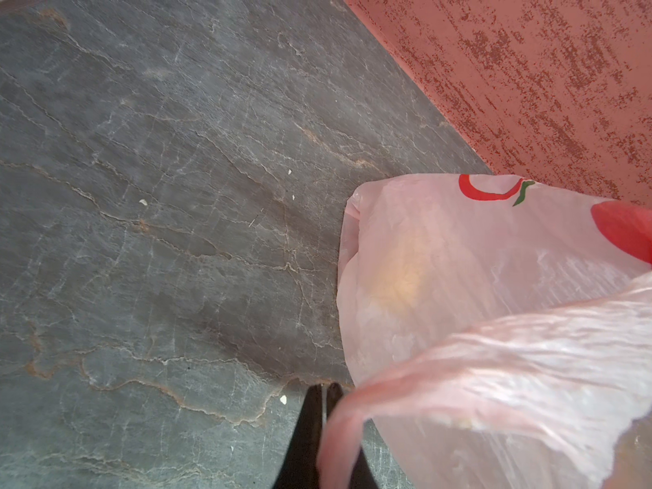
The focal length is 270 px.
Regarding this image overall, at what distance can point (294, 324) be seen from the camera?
258 mm

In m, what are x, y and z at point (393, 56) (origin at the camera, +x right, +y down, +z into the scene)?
(0.127, -0.333, 0.520)

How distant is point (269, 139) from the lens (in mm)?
307

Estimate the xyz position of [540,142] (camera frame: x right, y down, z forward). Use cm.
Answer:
(43.2, -19.1, 55.3)

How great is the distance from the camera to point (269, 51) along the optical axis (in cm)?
34.9

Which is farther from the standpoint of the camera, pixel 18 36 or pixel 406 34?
pixel 406 34

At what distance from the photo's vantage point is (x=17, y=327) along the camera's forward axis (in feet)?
0.539

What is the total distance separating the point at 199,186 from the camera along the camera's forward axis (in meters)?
0.249

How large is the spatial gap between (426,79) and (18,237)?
62.8cm

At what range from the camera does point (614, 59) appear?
0.427 meters

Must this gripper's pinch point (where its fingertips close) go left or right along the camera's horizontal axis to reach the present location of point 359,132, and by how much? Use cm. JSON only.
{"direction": "right", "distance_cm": 4.9}

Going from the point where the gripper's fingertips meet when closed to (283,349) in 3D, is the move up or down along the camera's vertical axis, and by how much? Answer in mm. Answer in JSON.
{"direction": "down", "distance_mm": 37}

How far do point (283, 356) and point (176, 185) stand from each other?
0.553 feet

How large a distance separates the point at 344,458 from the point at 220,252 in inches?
8.11

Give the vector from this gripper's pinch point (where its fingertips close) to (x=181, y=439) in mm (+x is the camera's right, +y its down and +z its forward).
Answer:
(-99, 75, 96)

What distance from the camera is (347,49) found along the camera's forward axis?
1.460 ft

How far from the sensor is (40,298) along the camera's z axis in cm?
17.3

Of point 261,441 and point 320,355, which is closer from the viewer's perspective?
point 261,441

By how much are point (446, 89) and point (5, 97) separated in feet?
2.032

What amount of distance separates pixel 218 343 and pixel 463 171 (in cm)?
51.5

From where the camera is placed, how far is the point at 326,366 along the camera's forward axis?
262mm

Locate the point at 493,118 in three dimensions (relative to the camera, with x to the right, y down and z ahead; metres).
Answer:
(0.337, -0.238, 0.555)

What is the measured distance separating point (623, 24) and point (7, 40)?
2.347ft

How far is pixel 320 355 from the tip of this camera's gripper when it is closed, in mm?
174

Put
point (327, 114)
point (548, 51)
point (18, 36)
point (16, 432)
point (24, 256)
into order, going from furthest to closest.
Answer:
1. point (548, 51)
2. point (327, 114)
3. point (18, 36)
4. point (24, 256)
5. point (16, 432)

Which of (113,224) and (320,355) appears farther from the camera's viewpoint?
(320,355)

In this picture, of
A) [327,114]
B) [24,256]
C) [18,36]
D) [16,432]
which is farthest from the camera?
[327,114]
